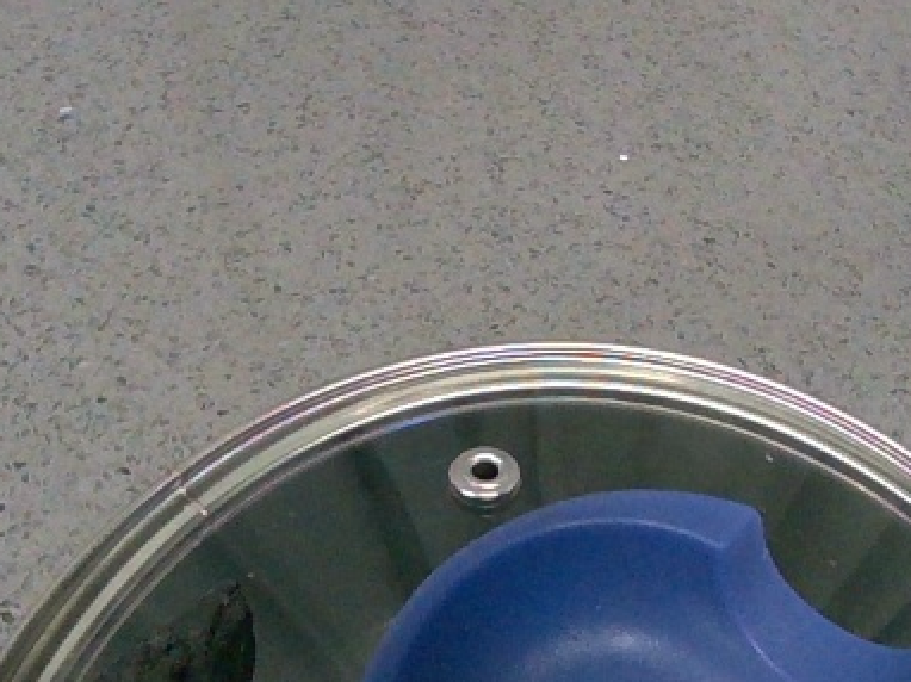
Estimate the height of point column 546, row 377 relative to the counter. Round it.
0.09 m
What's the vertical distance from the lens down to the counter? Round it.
0.21 m
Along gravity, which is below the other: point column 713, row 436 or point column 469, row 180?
point column 469, row 180
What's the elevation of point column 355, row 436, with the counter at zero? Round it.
0.09 m
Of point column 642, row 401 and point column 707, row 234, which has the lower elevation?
point column 707, row 234
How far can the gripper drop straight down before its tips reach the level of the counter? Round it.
0.12 m
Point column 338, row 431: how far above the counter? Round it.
0.09 m
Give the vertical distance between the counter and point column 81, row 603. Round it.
0.09 m
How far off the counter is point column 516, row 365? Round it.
0.09 m
